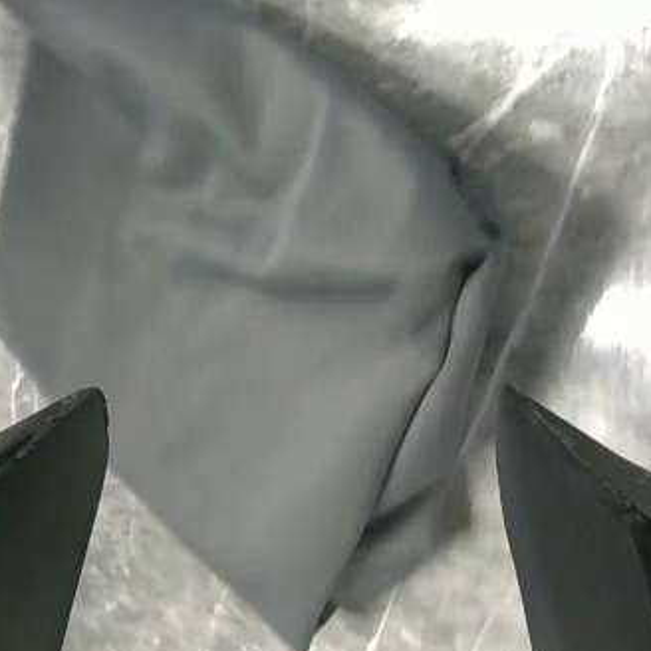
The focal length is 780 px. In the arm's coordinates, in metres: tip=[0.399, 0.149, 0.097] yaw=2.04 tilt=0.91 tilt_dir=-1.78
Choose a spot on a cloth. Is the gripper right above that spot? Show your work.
Cloth: pixel (233, 247)
Where the gripper would land: (474, 330)
Gap right in the image: about -0.090 m
Gap up in the image: about 0.003 m
Image right, in the arm's axes = (cos(yaw), sin(yaw)) = (cos(2.04), sin(2.04)) = (-0.452, 0.892)
Image up, in the arm's axes = (-sin(yaw), cos(yaw)) = (-0.892, -0.452)
Move = gap right * image right + gap up * image up = -0.090 * (-0.452, 0.892) + 0.003 * (-0.892, -0.452) = (0.038, -0.082) m
New position = tip + move = (0.399, 0.149) + (0.038, -0.082) = (0.437, 0.067) m
Distance to move = sqrt(0.038^2 + (-0.082)^2) = 0.090 m
Lined up (within 0.02 m)? 0.090 >= 0.02, so no
